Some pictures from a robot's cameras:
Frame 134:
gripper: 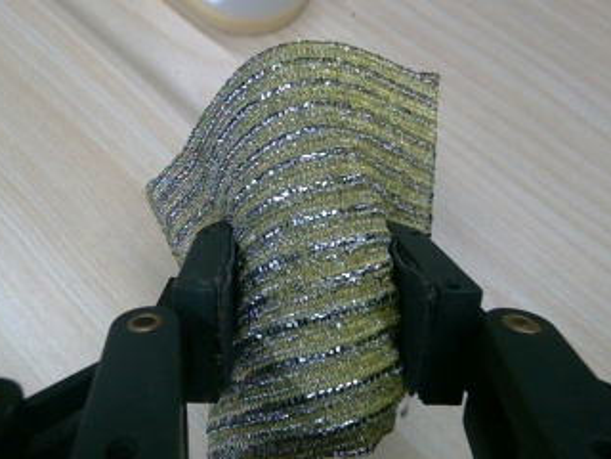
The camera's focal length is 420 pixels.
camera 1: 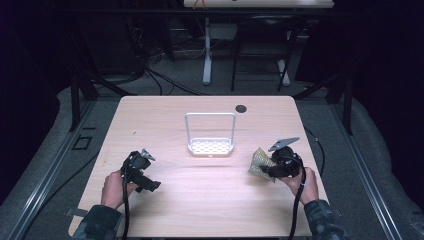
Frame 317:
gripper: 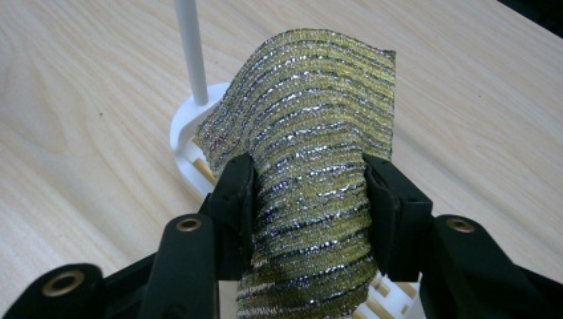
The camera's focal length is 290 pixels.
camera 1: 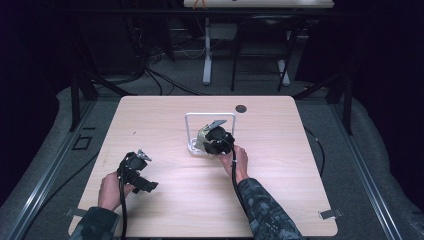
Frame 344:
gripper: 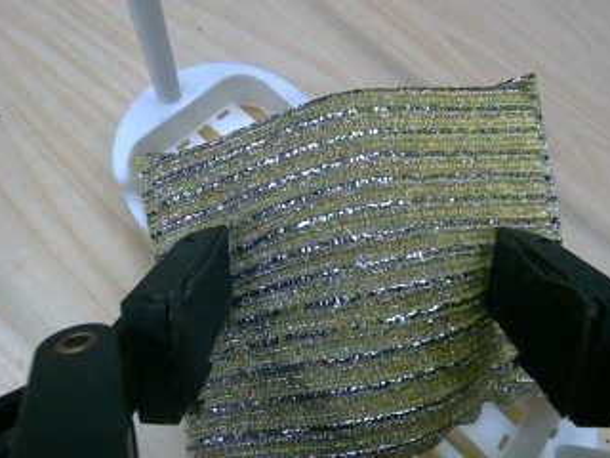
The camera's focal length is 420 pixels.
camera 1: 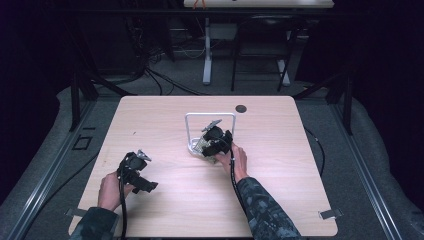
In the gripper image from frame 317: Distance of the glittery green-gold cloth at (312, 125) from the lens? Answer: approx. 89 mm
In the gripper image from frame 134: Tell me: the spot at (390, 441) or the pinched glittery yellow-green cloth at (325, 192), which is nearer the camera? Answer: the pinched glittery yellow-green cloth at (325, 192)
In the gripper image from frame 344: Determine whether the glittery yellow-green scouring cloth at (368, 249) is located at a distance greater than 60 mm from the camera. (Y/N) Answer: Y
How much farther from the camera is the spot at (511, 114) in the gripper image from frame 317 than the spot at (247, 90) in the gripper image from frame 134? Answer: 113 mm
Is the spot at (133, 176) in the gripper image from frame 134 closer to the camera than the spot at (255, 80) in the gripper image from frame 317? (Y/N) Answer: N
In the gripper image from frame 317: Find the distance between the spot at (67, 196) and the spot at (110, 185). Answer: approx. 22 mm
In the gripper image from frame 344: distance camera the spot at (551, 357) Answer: approx. 70 mm
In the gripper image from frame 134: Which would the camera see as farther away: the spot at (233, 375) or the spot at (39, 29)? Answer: the spot at (39, 29)
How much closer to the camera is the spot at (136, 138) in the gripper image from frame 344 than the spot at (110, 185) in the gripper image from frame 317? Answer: 33 mm
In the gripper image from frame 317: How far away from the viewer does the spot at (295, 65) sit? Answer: approx. 95 mm
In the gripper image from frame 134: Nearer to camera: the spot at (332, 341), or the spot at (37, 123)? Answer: the spot at (332, 341)
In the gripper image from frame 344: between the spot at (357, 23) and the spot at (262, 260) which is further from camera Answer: the spot at (357, 23)
